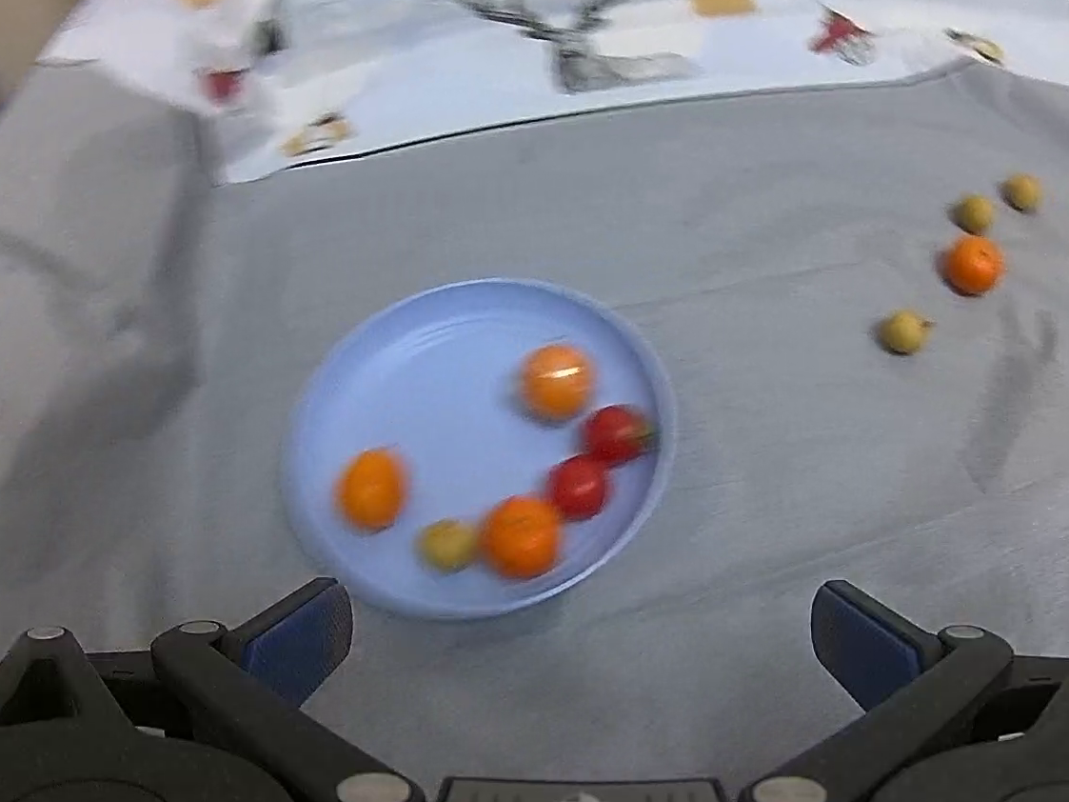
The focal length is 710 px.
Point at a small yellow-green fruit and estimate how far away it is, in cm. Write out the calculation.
Position in the image: (450, 541)
Edge pixels: (417, 545), (477, 545)
Apparent span = 477 − 417 = 60 px
True span ≈ 2.8 cm
Depth = focal length × true span / apparent span = 710 × 2.8 / 60 = 33.1 cm
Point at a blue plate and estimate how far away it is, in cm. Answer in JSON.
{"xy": [424, 377], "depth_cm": 37.1}
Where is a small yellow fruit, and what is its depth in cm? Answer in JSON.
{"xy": [904, 330], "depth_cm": 35.9}
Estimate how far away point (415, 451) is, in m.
0.349
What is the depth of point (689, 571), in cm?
31.2
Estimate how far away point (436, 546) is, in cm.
30.6
